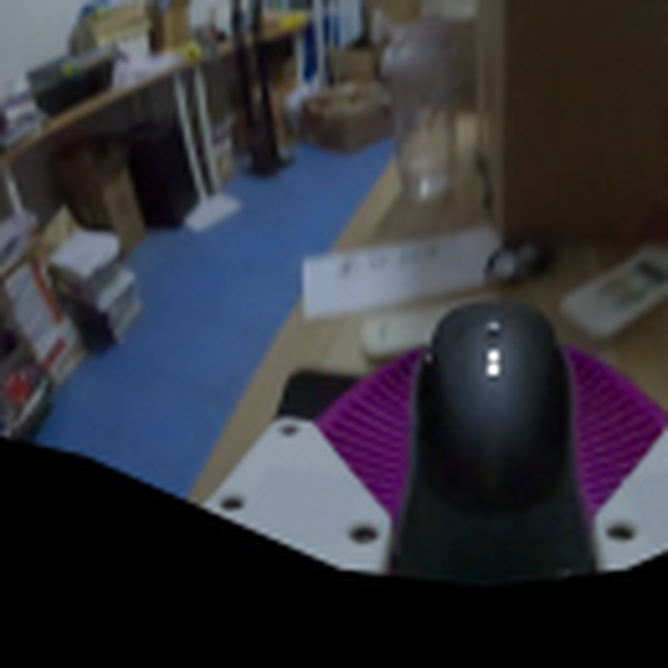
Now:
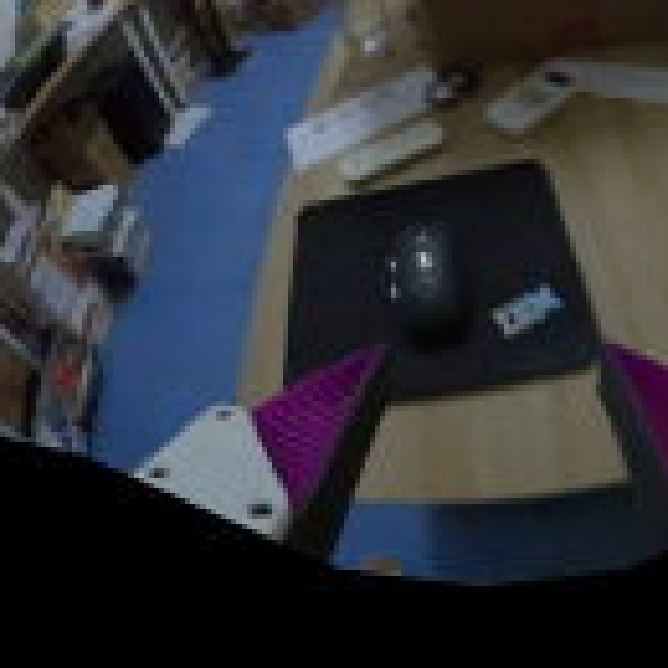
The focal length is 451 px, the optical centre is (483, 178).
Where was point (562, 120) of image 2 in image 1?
[653, 326]
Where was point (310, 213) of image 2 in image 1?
[305, 381]
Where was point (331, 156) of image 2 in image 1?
[351, 312]
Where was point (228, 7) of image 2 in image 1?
[284, 110]
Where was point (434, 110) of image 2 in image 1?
[491, 287]
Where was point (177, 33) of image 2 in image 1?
[227, 116]
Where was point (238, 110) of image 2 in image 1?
[268, 216]
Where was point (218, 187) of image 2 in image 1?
[225, 287]
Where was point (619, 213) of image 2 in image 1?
out of view
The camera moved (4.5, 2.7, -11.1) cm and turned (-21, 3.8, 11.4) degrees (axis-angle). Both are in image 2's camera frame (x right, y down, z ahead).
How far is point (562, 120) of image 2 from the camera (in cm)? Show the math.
Match in image 1: (653, 326)
Lens distortion: too large to triangulate
Depth by eye ≈ 50.2 cm
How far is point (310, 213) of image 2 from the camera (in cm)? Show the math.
Match in image 1: (305, 381)
Lens distortion: too large to triangulate
Depth by eye ≈ 43.9 cm
